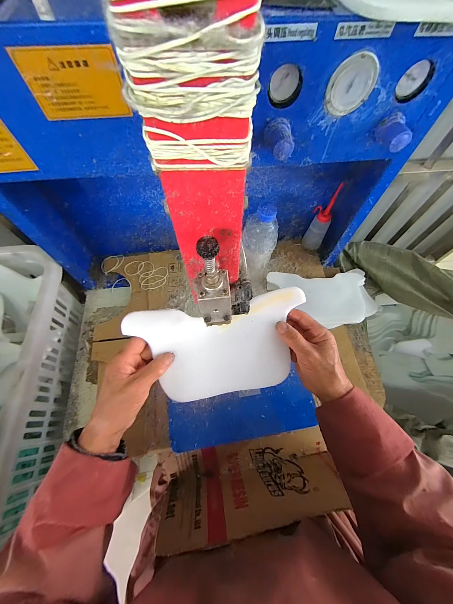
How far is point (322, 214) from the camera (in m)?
0.56
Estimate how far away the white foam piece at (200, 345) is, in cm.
32.6
